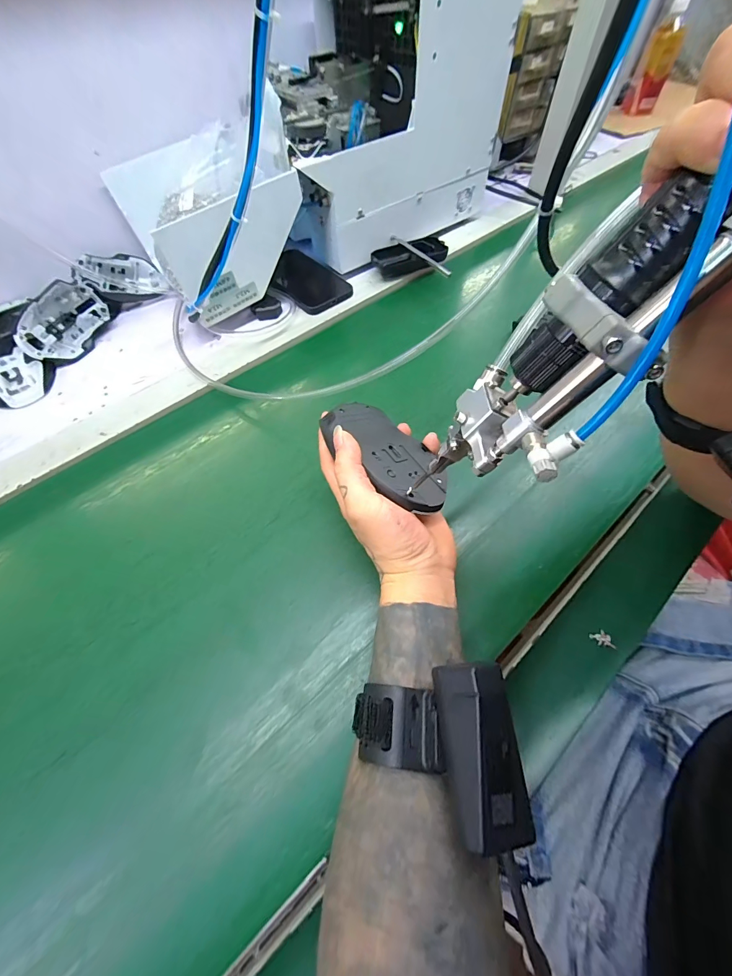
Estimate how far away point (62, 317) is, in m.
0.471
